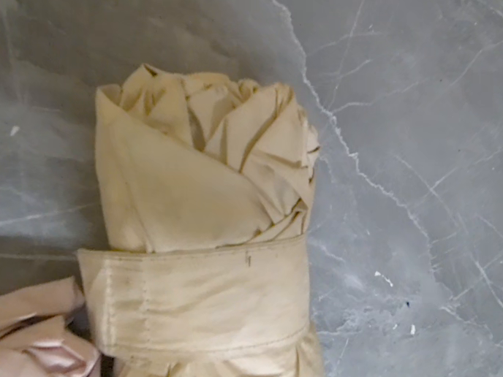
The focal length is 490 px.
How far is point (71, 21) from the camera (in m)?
0.160
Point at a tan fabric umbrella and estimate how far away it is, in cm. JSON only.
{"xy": [206, 145], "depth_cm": 13.1}
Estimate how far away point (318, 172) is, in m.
0.204
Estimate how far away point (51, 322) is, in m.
0.144
